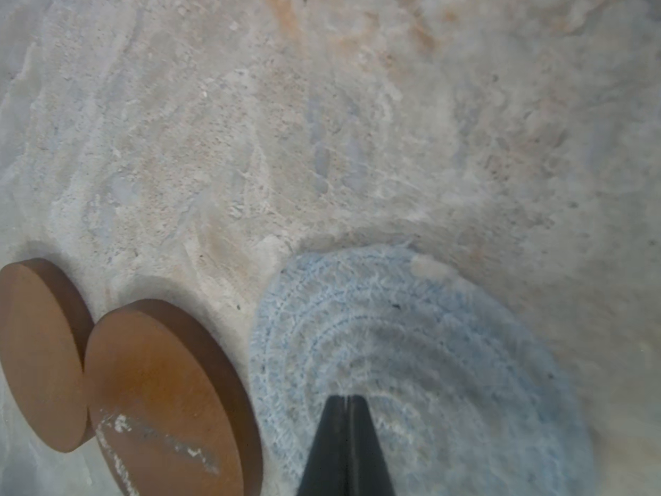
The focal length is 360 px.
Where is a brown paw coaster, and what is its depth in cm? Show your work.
Pixel: (40, 312)
Edges: (30, 259), (66, 451)
Span in pixels = √((66 − 30)² + (451 − 259)²) = 195 px
Real span ≈ 10.8 cm
Depth = focal length × real span ÷ span in pixels = 360 × 10.8 ÷ 195 = 19.9 cm
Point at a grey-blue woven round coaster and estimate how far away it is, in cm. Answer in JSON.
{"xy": [373, 323], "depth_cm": 10.4}
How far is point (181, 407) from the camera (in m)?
0.147
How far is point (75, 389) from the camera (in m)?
0.191
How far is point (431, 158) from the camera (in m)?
0.095
